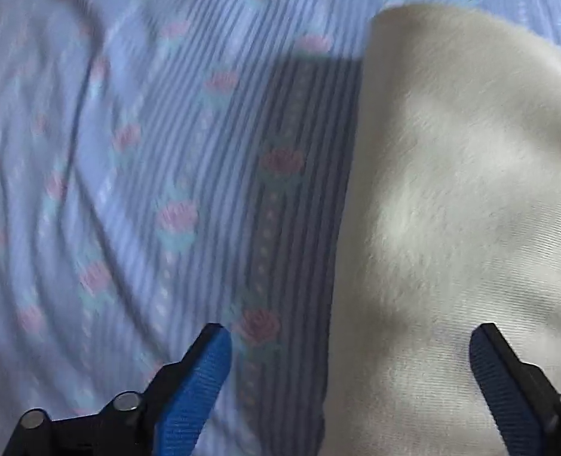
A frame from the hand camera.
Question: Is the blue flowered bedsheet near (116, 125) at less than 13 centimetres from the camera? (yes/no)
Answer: No.

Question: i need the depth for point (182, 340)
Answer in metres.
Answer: From where the picture was taken, point (182, 340) is about 0.17 metres away.

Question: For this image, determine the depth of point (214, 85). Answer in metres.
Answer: The distance between the lens and point (214, 85) is 0.21 metres.

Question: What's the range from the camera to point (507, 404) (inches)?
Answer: Seen from the camera, point (507, 404) lies at a depth of 3 inches.

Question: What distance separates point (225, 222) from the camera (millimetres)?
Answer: Point (225, 222) is at a depth of 184 millimetres.

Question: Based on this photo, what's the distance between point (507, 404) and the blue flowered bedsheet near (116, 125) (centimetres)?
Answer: The distance from point (507, 404) to the blue flowered bedsheet near (116, 125) is 23 centimetres.

